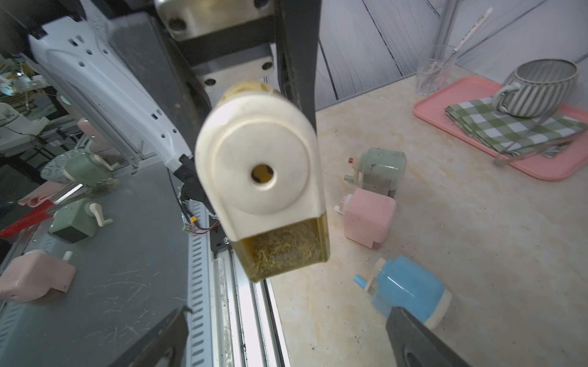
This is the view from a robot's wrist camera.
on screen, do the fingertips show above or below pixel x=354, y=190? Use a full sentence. In the image, the fingertips are below pixel x=354, y=190.
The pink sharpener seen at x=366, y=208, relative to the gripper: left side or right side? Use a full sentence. The pink sharpener seen at x=366, y=208 lies to the gripper's right.
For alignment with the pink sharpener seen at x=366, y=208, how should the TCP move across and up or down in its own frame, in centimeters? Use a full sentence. The sideways and vertical offset from the gripper's axis to the pink sharpener seen at x=366, y=208 is 10.9 centimeters right and 6.2 centimeters down.
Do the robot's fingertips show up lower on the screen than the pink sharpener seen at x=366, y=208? Yes.
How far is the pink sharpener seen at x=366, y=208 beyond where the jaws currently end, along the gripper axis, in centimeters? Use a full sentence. The fingertips would draw even with the pink sharpener seen at x=366, y=208 after a forward move of 19.9 centimeters.
